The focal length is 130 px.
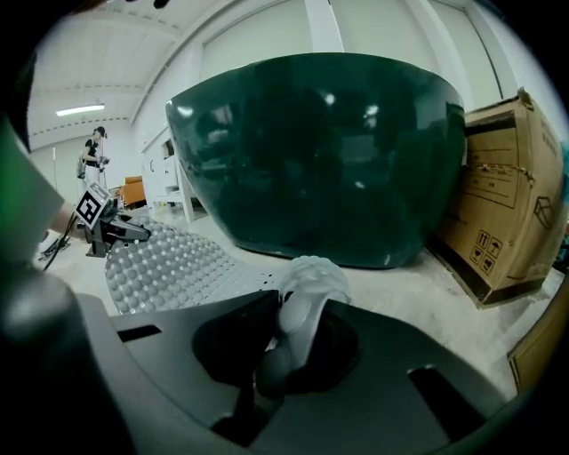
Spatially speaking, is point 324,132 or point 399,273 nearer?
point 324,132

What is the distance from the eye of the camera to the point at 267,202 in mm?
356

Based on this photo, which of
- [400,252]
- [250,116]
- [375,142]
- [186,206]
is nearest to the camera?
[375,142]

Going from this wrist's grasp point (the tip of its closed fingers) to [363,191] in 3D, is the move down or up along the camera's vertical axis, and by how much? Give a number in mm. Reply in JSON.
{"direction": "up", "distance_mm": 129}

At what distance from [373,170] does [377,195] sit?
58 mm

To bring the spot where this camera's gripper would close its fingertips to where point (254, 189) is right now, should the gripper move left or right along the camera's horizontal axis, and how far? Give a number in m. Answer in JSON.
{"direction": "left", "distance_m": 0.073}

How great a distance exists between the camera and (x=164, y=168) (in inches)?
31.78

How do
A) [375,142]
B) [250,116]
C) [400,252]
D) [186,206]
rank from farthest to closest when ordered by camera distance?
[186,206], [400,252], [250,116], [375,142]

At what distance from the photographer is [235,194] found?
14.66 inches

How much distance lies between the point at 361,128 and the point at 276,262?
0.425 m

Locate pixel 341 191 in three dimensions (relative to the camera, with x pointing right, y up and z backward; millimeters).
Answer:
(129, 77, -285)

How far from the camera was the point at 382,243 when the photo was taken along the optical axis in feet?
1.048

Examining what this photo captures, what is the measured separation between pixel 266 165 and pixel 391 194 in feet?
0.982

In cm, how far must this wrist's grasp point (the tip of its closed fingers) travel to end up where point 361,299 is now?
27.4

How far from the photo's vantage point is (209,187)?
1.271 feet

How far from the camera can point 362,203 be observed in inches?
11.22

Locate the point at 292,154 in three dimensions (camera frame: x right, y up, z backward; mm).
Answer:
(16, 157, -275)

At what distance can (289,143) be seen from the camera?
26.5 centimetres

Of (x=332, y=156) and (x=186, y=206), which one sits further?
(x=186, y=206)

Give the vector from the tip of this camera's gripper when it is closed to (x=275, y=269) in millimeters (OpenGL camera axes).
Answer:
(-21, -78, -277)

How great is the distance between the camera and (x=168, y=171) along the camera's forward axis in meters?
0.796

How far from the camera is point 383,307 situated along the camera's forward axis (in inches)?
9.29

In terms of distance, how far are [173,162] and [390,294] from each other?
51.97 inches

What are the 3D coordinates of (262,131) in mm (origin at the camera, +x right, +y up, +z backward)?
(-49, 210, -264)

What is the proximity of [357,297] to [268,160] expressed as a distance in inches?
15.35

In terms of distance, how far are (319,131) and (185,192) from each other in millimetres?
995
